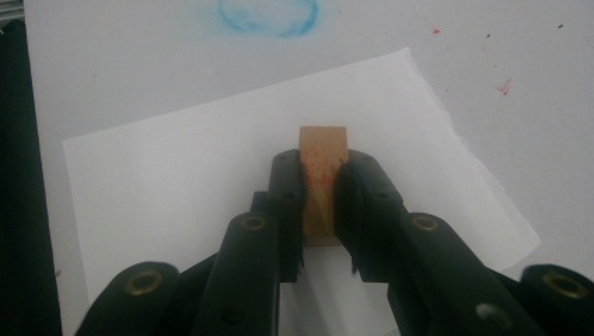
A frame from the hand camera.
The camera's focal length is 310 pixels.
Operator: quick q: pixel (580, 164) under 0.2 m from the cam?
(A) No
(B) Yes
Robot: (B)
Operator: quick q: the small tan wooden block seen at (322, 164) under 0.18 m from the cam?
(A) No
(B) Yes
Robot: (B)
Operator: quick q: pixel (292, 275) under 0.13 m from the cam?
(A) No
(B) Yes
Robot: (B)
Operator: quick q: pixel (35, 31) under 0.05 m from the cam?
(A) No
(B) Yes
Robot: (A)
Operator: quick q: the flat white paper sheet seen at (174, 189) under 0.2 m from the cam?
(A) Yes
(B) No
Robot: (A)
